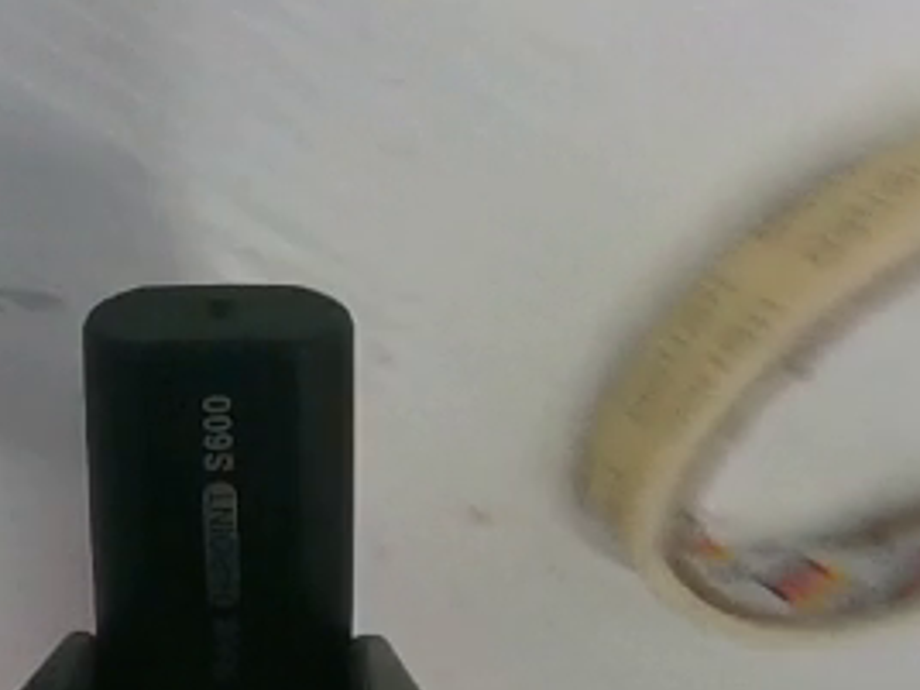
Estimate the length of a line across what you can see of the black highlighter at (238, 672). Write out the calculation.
Actual size ≈ 2.4 cm
Edges: (101, 672), (345, 672)
Apparent size = 345 − 101 = 244 px
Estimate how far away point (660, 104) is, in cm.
16.8
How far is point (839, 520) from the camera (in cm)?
21.8
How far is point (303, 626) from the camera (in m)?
0.129
